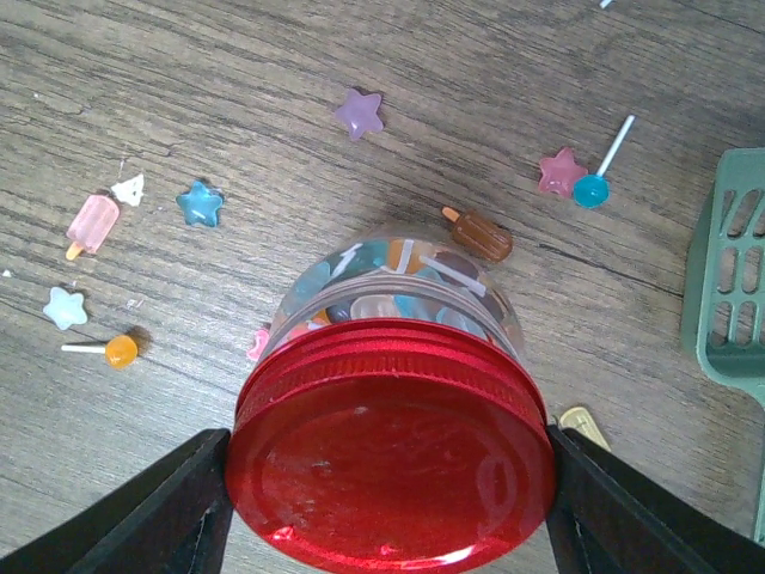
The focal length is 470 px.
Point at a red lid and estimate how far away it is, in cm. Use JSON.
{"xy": [391, 451], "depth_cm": 8.6}
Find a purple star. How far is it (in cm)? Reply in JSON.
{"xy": [356, 113], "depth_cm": 20.6}
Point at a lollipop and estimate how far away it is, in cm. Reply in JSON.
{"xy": [591, 190], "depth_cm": 19.8}
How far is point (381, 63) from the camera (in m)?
0.203
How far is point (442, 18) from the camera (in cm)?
19.8
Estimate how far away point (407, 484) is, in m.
0.089
